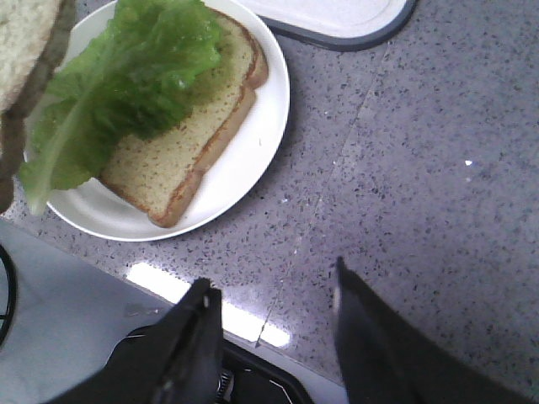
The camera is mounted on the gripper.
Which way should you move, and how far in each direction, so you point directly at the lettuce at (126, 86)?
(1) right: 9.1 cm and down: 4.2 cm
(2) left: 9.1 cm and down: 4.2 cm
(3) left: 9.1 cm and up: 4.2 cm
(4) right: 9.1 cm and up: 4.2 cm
(3)
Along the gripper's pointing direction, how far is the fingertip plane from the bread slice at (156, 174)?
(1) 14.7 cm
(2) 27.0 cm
(1)
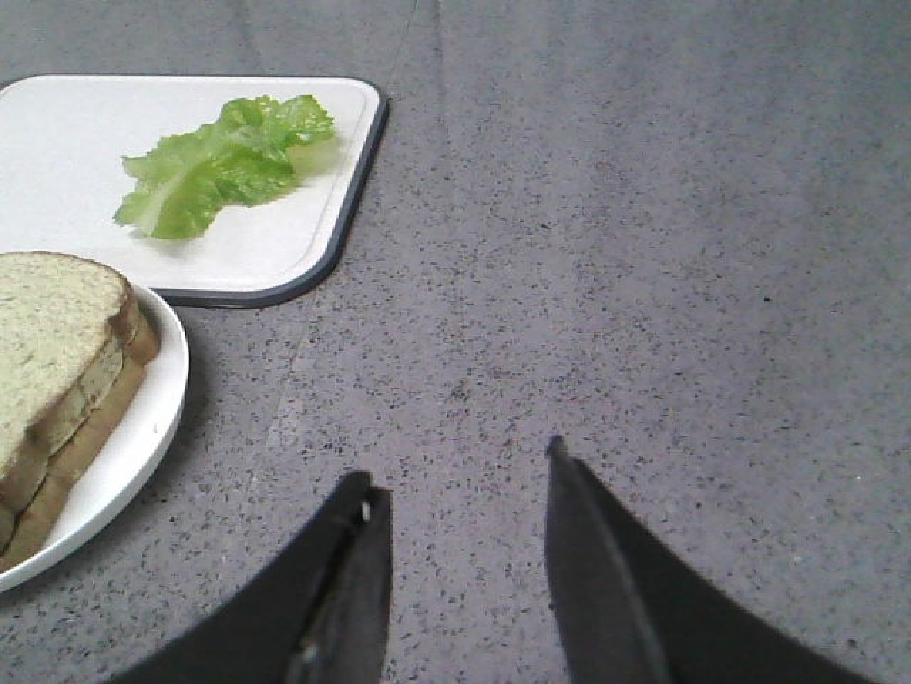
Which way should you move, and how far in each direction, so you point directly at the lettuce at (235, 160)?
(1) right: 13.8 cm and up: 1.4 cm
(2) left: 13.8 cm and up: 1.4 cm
(2)
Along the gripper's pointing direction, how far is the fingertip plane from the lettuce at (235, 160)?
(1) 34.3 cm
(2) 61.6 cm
(1)
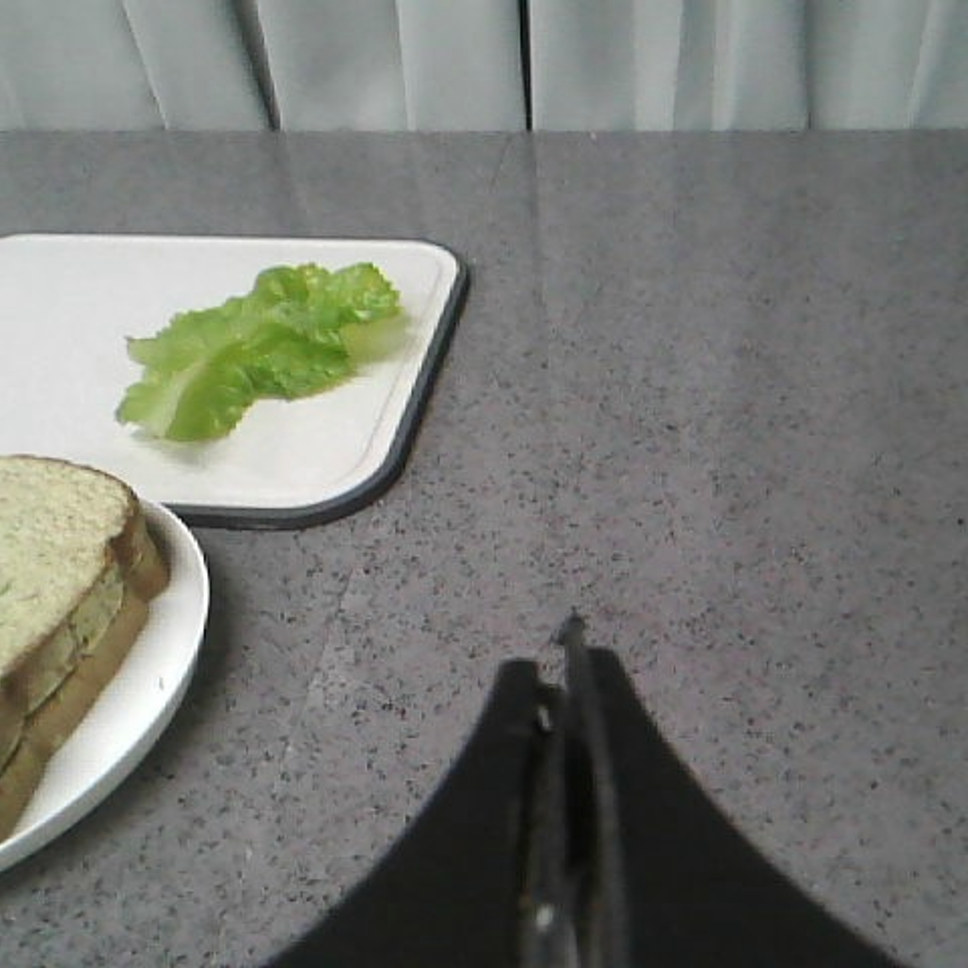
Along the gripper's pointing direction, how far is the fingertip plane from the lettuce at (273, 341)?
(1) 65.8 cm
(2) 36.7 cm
(2)
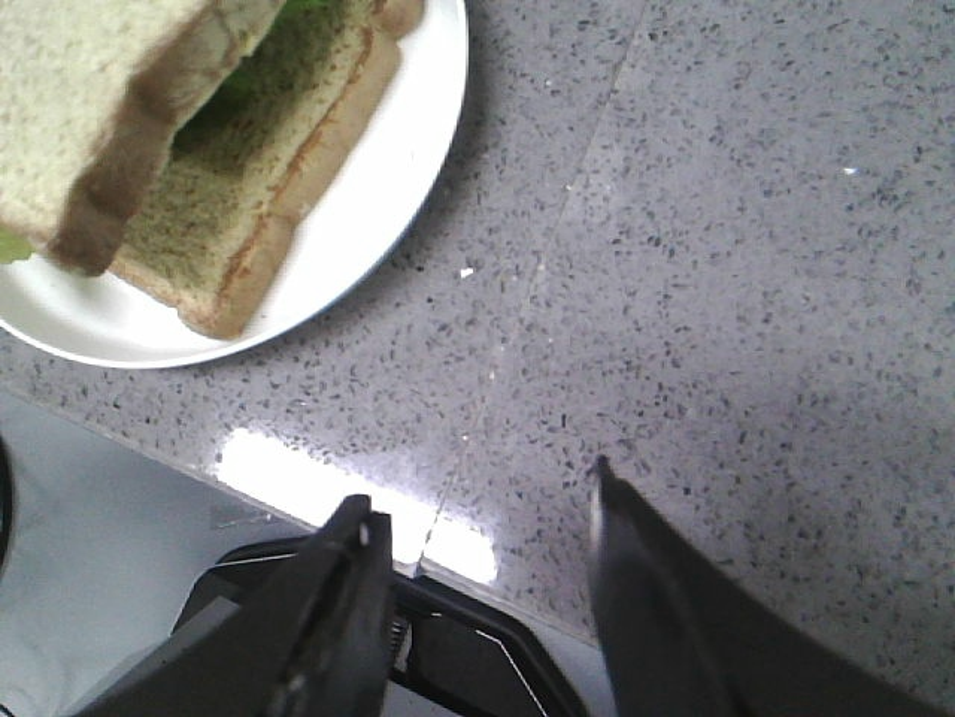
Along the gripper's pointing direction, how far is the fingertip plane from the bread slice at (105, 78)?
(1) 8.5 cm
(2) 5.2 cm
(1)
